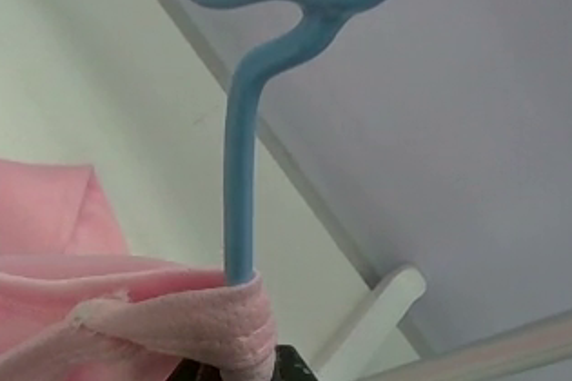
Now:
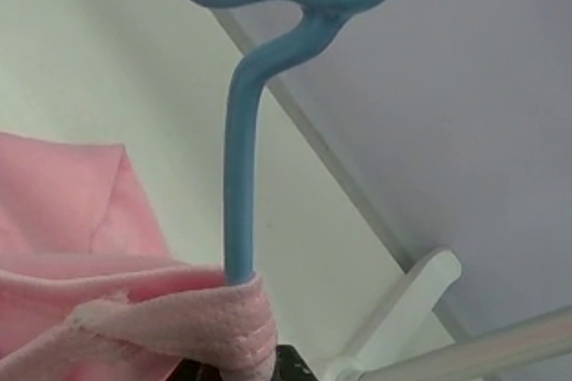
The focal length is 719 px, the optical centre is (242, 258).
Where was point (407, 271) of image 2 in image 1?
[373, 287]
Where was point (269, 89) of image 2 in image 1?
hidden
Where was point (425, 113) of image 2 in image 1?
[390, 135]
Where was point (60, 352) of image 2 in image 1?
moved
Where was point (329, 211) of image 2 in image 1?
[297, 229]
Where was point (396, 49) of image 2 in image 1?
[361, 73]
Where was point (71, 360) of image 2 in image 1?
moved
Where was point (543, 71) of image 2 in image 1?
[501, 97]
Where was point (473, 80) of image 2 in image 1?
[434, 104]
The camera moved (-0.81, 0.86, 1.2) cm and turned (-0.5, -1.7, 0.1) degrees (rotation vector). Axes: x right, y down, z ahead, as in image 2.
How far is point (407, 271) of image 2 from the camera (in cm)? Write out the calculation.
In image 1: (373, 287)
Lens distortion: small
Without the rotation = (373, 287) rotated by (0.5, 1.7, -0.1) degrees = (395, 281)
Parallax in x = 395 − 407 = -12 px
Pixels from centre = 395 − 242 = 153 px
Depth = (focal length × move right − pixels from centre × move ahead) ÷ parallax = (719 × (-0.81) − 153 × 1.2) ÷ (-12) = (-582.39 − 183.6) ÷ (-12) = -765.99 ÷ (-12) = 63.8 cm
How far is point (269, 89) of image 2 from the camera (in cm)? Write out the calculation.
In image 1: hidden, so can't triangulate
Depth ≈ 58.9 cm
